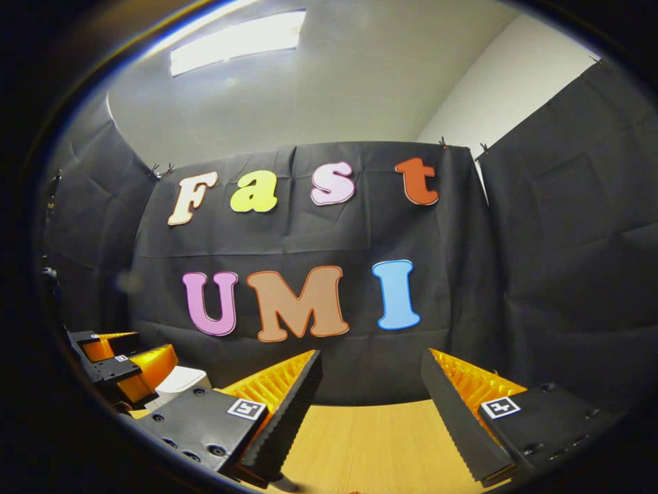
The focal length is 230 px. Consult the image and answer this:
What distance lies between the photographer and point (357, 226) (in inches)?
34.57

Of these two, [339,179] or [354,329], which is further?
[339,179]

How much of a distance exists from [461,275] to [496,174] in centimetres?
56.2

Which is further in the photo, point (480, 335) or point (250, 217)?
point (250, 217)

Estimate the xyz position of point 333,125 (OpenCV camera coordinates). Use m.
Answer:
(-0.010, -1.414, 2.061)

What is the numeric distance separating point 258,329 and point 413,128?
2440 mm

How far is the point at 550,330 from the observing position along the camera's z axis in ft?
1.479

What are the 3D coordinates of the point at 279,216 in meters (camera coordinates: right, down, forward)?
(-0.211, -0.150, 0.953)

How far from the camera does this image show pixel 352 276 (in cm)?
82.9

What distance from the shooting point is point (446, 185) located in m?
0.892

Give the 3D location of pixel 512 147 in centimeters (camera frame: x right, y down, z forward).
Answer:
(74.8, -52.1, 66.6)

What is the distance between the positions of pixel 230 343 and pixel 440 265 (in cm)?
91.7

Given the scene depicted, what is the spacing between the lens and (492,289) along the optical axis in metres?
0.721

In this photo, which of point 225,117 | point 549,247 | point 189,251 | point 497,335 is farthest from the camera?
point 225,117

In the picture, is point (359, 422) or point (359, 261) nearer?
point (359, 422)

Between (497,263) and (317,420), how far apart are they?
3.199ft

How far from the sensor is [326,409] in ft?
2.146

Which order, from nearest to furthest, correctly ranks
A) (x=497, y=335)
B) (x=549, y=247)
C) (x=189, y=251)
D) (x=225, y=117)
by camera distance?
(x=549, y=247) < (x=497, y=335) < (x=189, y=251) < (x=225, y=117)

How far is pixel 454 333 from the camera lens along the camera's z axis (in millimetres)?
696

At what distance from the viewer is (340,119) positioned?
6.472 ft

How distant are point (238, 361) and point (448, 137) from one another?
203.7 cm

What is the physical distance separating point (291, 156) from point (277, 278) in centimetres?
66.0

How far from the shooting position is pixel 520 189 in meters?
0.648
